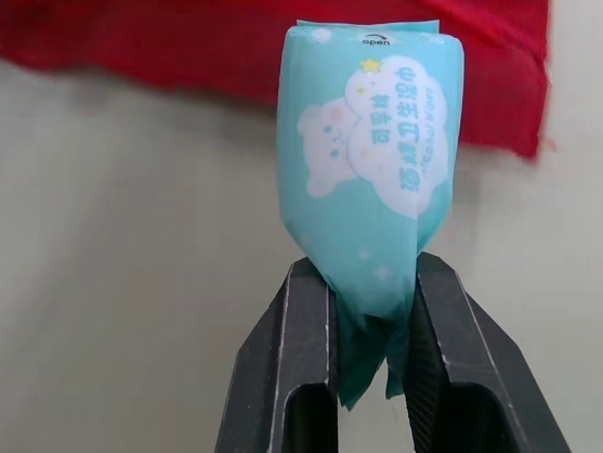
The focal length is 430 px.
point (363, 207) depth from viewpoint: 2.9 inches.
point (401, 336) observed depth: 2.8 inches.
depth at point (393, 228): 2.9 inches.
